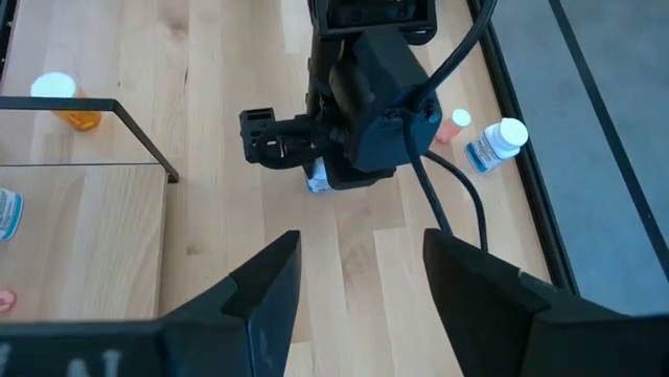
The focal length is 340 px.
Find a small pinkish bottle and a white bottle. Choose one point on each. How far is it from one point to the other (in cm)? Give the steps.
Small pinkish bottle: pixel (458, 120), depth ≈ 45.4 cm
White bottle: pixel (493, 148), depth ≈ 45.1 cm
Offset in the image plane ≈ 5.9 cm
Depth offset = 45.4 − 45.1 = 0.3 cm
Distance = √(offset in the image plane² + depth offset²) = √(5.9² + 0.3²) = 5.9 cm
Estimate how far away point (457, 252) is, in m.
0.085
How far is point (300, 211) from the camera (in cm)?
44.9
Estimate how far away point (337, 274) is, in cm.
43.0
